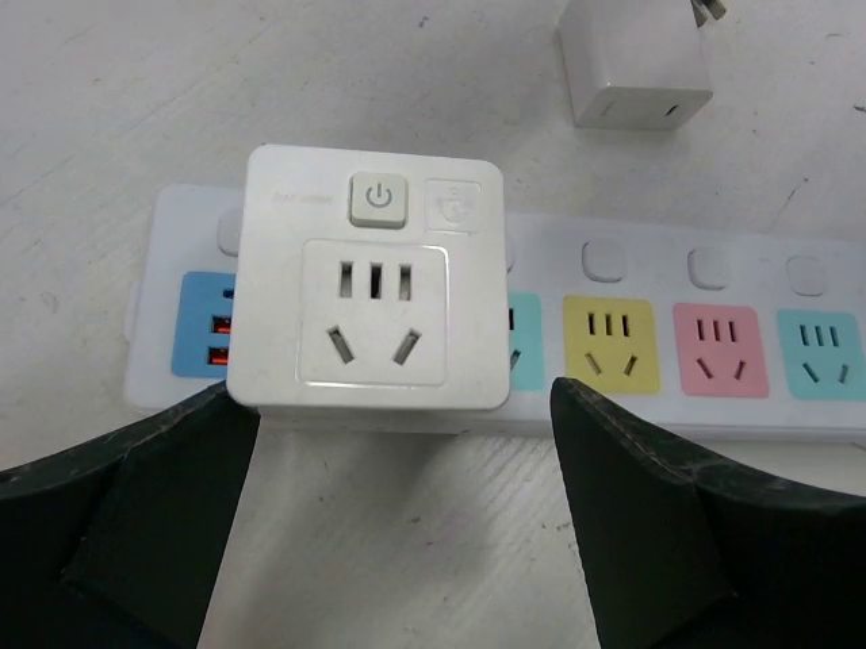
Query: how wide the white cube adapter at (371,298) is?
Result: 57 mm
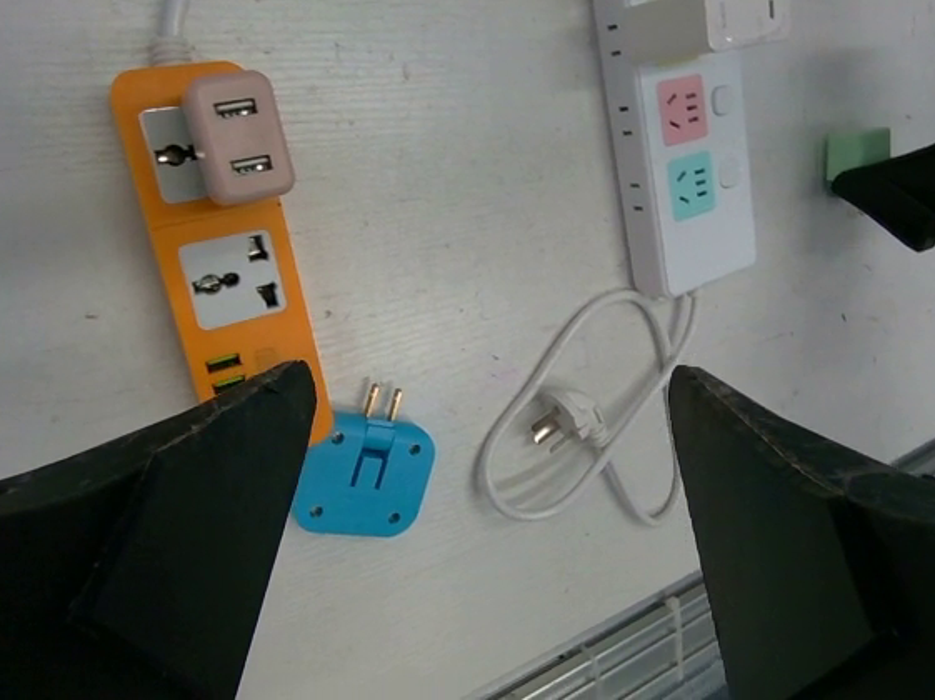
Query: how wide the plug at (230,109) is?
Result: 27 mm
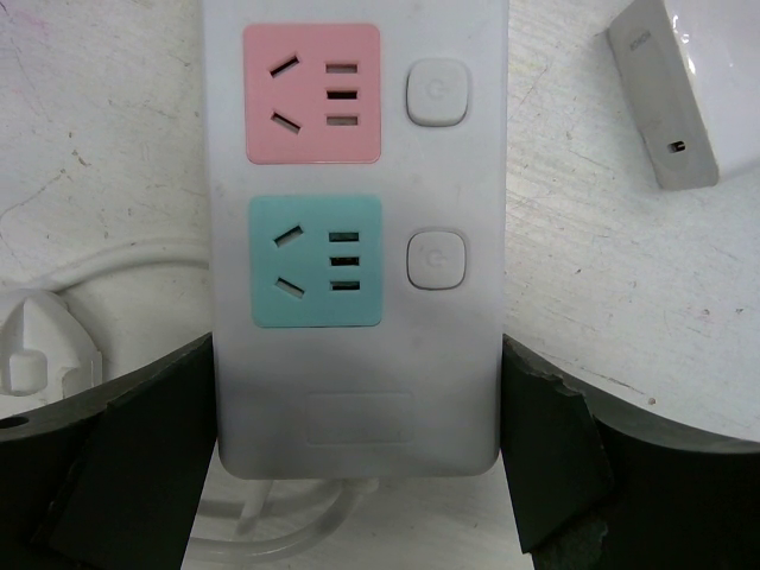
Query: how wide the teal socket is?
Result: 34 mm
